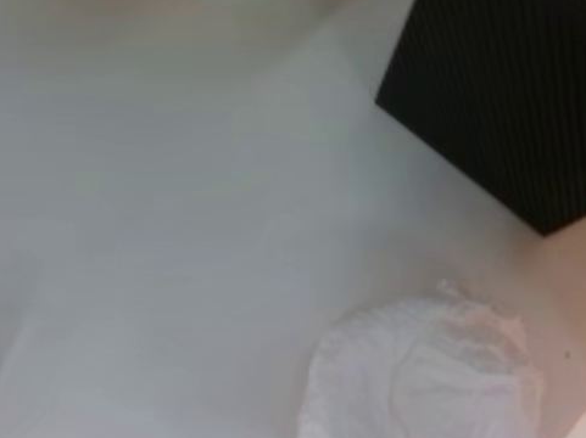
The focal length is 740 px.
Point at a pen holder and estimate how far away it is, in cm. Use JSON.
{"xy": [523, 41], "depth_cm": 17.1}
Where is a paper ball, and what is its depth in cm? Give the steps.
Pixel: (414, 378)
Endpoints: (310, 364), (531, 364)
Span in pixels = 531 - 310 = 221 px
Real span ≈ 6.8 cm
Depth = focal length · real span / span in pixels = 740 · 6.8 / 221 = 22.8 cm
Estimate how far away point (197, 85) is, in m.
0.259
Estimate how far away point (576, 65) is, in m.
0.164
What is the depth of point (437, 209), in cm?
24.4
